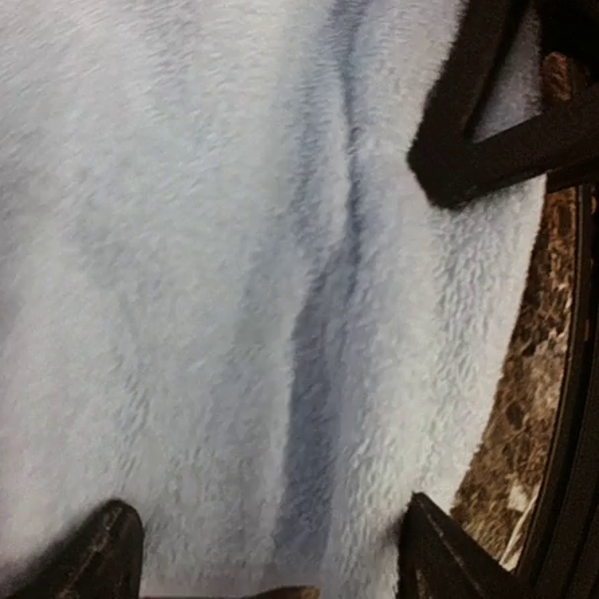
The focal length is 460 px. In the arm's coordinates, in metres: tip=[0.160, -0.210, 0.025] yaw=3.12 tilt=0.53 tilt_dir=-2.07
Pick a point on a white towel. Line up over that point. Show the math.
White towel: pixel (153, 273)
Spot straight below the gripper: (265, 517)
Gap right in the picture ≈ -0.022 m
Gap up in the picture ≈ 0.056 m
Picture right, in the arm's axes = (cos(yaw), sin(yaw)) = (cos(3.12), sin(3.12)) = (-1.000, 0.022)
Picture up, in the arm's axes = (-sin(yaw), cos(yaw)) = (-0.022, -1.000)
Move = gap right * picture right + gap up * picture up = -0.022 * (-1.000, 0.022) + 0.056 * (-0.022, -1.000) = (0.021, -0.056) m
New position = tip + move = (0.160, -0.210) + (0.021, -0.056) = (0.181, -0.266) m
Length of the move = sqrt(0.021^2 + (-0.056)^2) = 0.060 m
Lined up already (within 0.02 m)? 0.060 >= 0.02, so no
